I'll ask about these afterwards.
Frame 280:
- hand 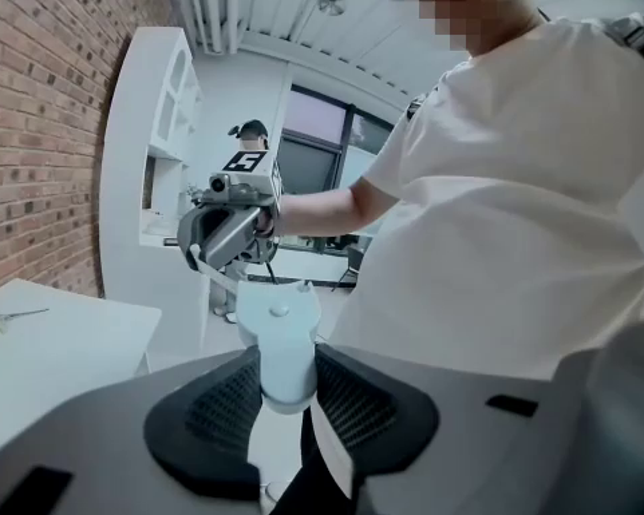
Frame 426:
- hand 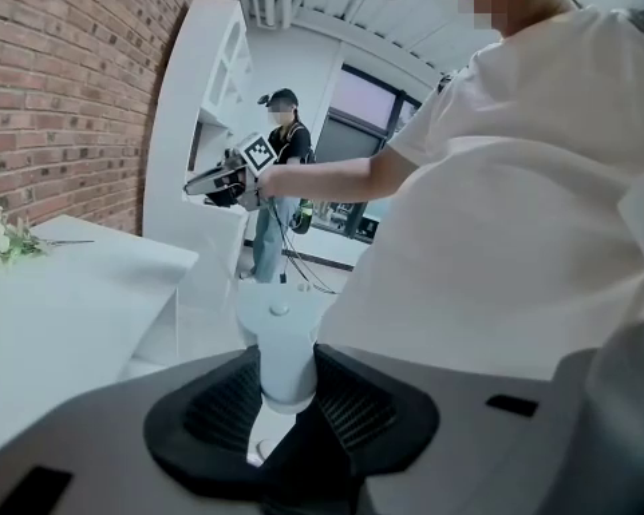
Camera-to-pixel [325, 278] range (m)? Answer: 2.44 m
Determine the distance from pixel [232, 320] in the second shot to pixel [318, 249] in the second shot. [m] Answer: 1.62 m
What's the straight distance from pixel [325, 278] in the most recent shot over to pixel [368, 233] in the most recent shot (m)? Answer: 1.06 m
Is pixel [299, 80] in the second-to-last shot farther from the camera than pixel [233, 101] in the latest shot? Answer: Yes
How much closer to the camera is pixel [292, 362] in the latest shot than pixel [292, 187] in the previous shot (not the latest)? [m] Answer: 2.31 m
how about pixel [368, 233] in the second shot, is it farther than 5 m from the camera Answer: No
